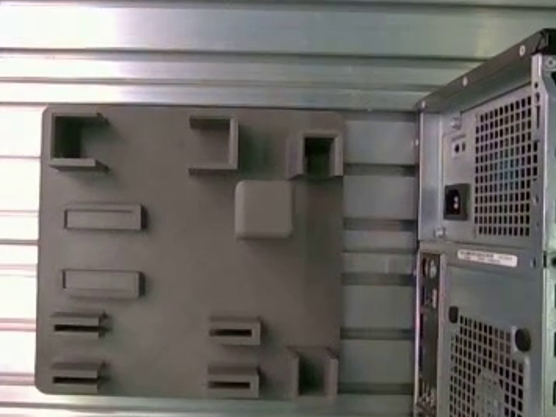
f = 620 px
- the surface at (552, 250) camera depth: 0.29m.
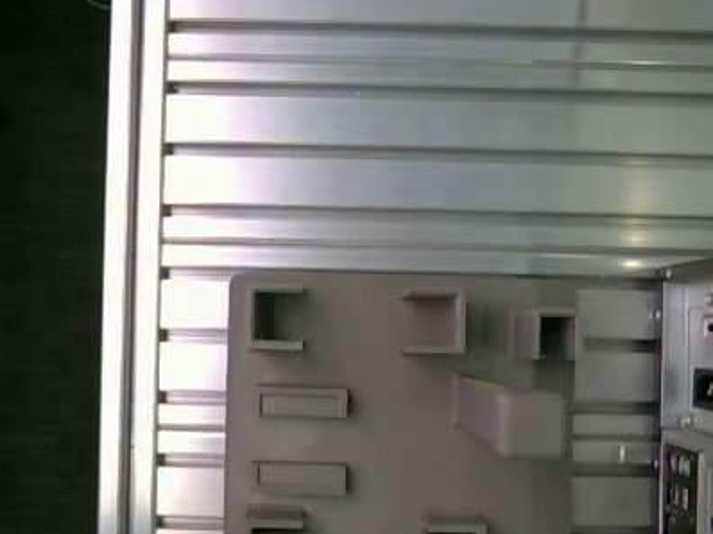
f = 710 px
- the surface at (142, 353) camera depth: 0.44m.
